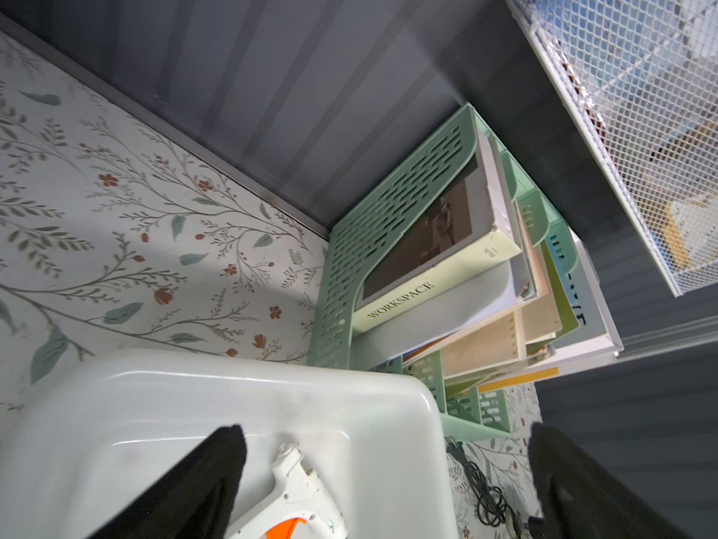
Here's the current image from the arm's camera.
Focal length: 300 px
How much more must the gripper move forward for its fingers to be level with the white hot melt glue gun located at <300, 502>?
0.103 meters

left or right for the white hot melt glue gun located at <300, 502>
Left

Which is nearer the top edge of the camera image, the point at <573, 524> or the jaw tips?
The jaw tips

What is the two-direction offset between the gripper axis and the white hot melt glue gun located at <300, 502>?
Left: 0.079 meters, then down: 0.231 meters

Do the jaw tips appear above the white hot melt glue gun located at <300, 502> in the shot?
Yes

